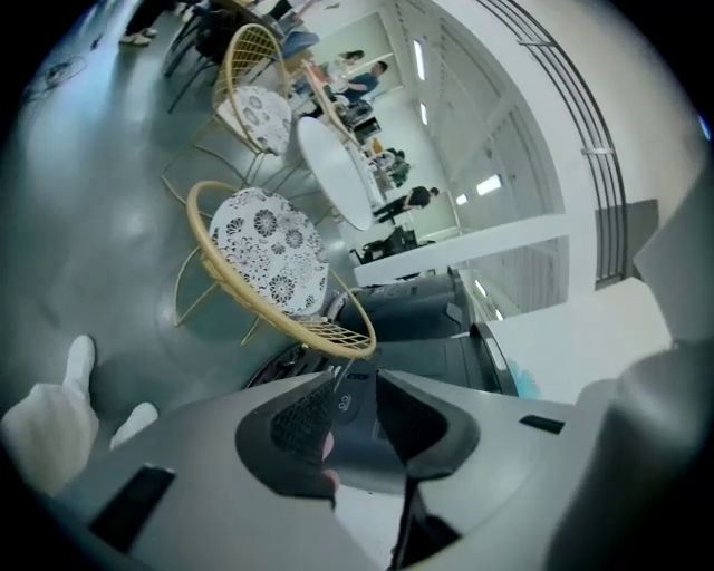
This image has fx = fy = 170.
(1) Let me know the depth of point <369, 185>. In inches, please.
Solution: 67.5 inches
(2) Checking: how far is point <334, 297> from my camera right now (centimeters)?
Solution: 149.8 centimeters
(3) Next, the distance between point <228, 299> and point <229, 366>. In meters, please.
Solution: 0.320 meters
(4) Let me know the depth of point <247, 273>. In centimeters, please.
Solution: 34.3 centimeters
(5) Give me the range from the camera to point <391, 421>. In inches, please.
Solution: 3.3 inches
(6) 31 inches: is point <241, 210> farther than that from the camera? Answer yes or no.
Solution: No
